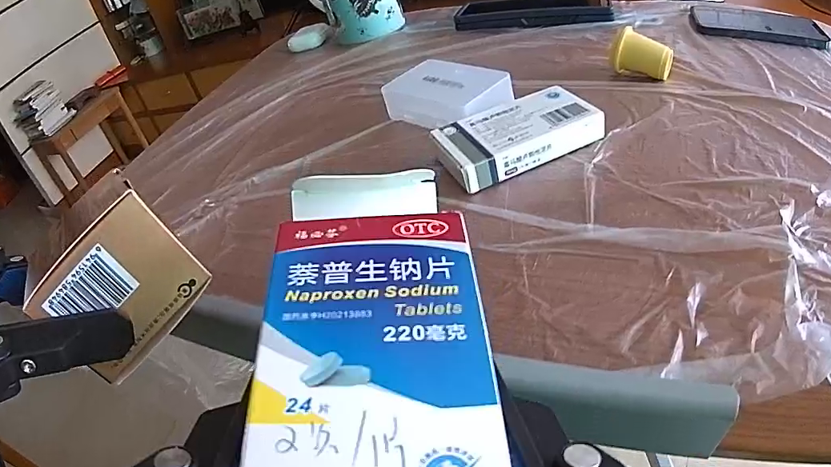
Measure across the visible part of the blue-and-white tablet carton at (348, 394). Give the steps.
Actual span: about 4.5 cm
Endpoints: (250, 404), (497, 381)
Span in pixels = sqrt((497 - 250)^2 + (404 - 381)^2) = 248 px
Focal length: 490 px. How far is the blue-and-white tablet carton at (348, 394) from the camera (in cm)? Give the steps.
Distance from the camera = focal length * actual span / span in pixels = 490 * 4.5 / 248 = 8.9 cm
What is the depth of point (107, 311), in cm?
14.3
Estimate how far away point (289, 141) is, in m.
0.371
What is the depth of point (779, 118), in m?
0.232
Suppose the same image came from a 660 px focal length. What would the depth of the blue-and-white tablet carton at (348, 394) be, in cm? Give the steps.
Distance from the camera = focal length * actual span / span in pixels = 660 * 4.5 / 248 = 12.0 cm
